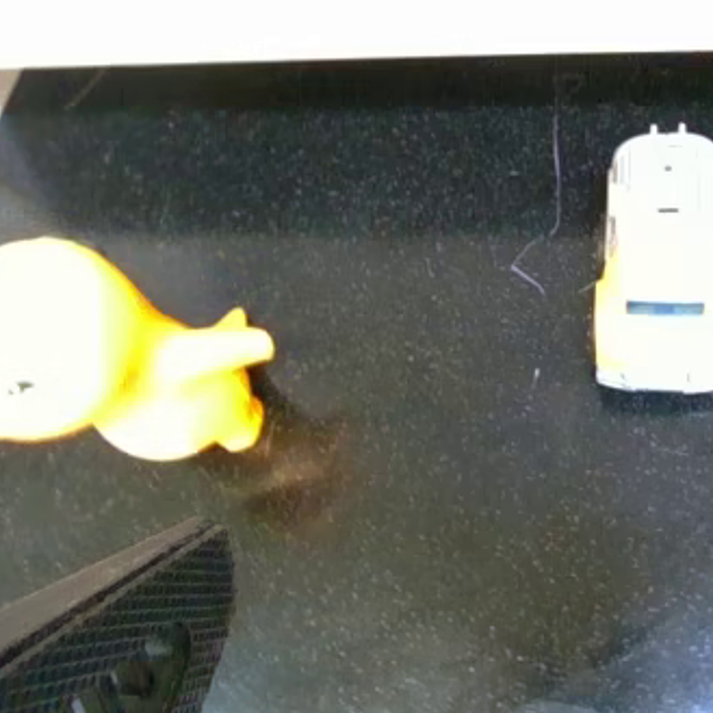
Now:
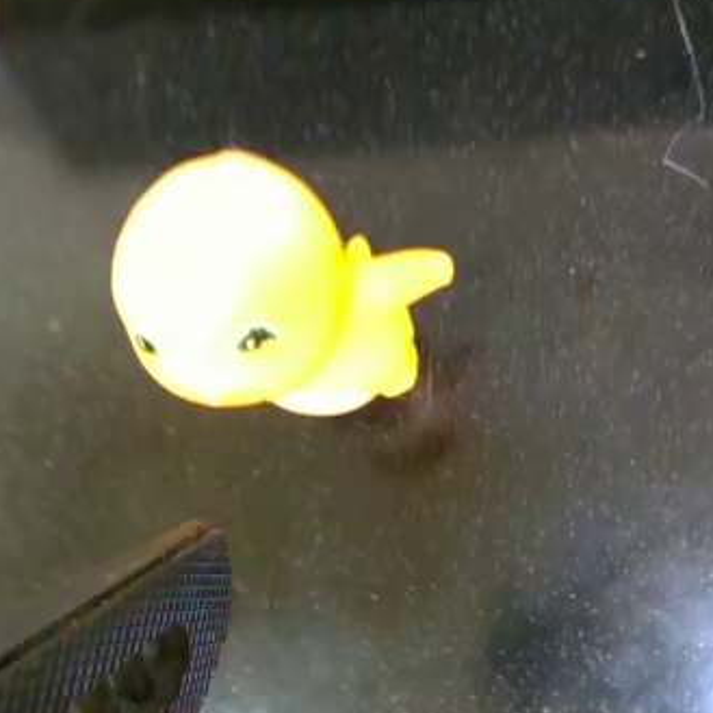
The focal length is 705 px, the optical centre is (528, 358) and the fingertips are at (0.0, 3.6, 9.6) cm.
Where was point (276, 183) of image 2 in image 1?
[74, 263]
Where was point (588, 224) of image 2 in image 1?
[433, 317]
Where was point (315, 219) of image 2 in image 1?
[115, 295]
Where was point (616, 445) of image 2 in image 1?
[411, 519]
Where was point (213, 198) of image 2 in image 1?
[19, 270]
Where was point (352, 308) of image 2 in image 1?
[154, 371]
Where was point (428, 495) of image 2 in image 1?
[243, 543]
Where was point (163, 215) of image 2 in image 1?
out of view
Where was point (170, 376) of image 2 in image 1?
out of view
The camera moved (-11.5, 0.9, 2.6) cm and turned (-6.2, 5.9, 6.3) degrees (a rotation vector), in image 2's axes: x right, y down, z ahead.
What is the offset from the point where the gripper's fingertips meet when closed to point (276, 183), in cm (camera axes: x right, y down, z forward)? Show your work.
Match in image 1: (74, 263)
Lens distortion: small
Corrected for the turn = (74, 263) rotated by (6.2, -5.9, -6.3) degrees = (-59, 233)
Shift in x = -59 − 276 = -335 px
Pixels from centre = -59 − 528 = -587 px
Depth = (focal length × move right − pixels from centre × move ahead) ÷ shift = (705 × (-11.5) − (-587) × 2.6) ÷ (-335) = (-8107.5 − (-1526.2)) ÷ (-335) = -6581.3 ÷ (-335) = 19.6 cm
Right of the camera = (x − centre x) × depth ÷ focal length = (276 − 528) × 19.6 ÷ 705 = -7.0 cm
Down from the camera = (y − centre y) × depth ÷ focal length = (183 − 358) × 19.6 ÷ 705 = -4.9 cm
From the fingertips = (right, down, depth) − fingertips = (-7.0, -4.9, 19.6) − (0.0, 3.6, 9.6) = (-7.0, -8.5, 10.0) cm
Would the fingertips close on that exact spot? no
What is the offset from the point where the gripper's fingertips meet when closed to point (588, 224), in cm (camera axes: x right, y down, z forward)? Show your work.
Match in image 1: (433, 317)
Lens distortion: small
Corrected for the turn = (433, 317) rotated by (6.2, -5.9, -6.3) degrees = (348, 253)
Shift in x = 348 − 588 = -240 px
Pixels from centre = 348 − 528 = -180 px
Depth = (focal length × move right − pixels from centre × move ahead) ÷ shift = (705 × (-11.5) − (-180) × 2.6) ÷ (-240) = (-8107.5 − (-468)) ÷ (-240) = -7639.5 ÷ (-240) = 31.8 cm
Right of the camera = (x − centre x) × depth ÷ focal length = (588 − 528) × 31.8 ÷ 705 = 2.7 cm
Down from the camera = (y − centre y) × depth ÷ focal length = (224 − 358) × 31.8 ÷ 705 = -6.0 cm
From the fingertips = (right, down, depth) − fingertips = (2.7, -6.0, 31.8) − (0.0, 3.6, 9.6) = (2.7, -9.6, 22.2) cm
Would the fingertips close on that exact spot? no
